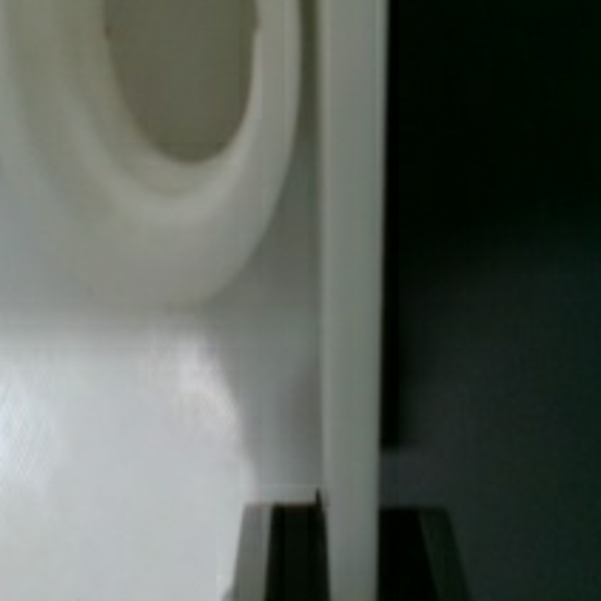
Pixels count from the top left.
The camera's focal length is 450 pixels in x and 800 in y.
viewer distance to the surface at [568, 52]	7.8 cm
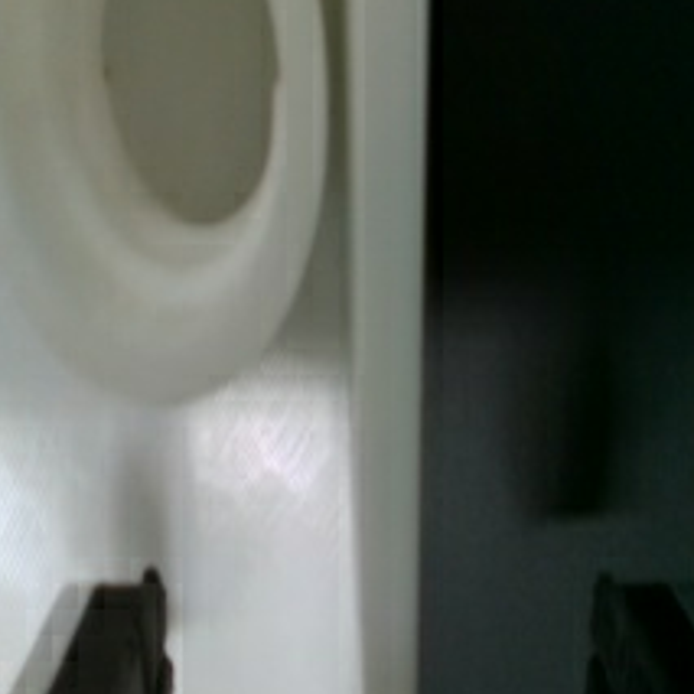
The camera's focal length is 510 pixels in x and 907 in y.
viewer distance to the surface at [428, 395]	9.0 cm
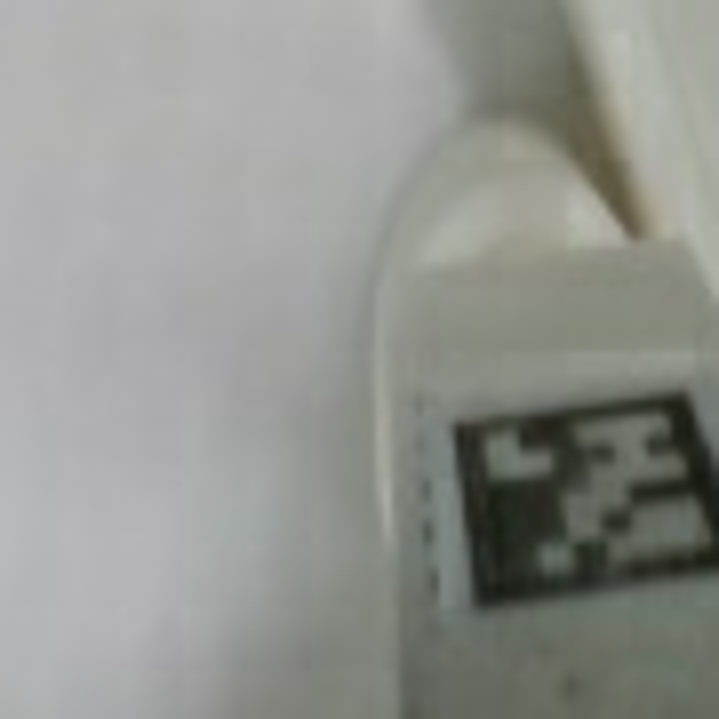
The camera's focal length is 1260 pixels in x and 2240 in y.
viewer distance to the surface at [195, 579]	16.6 cm
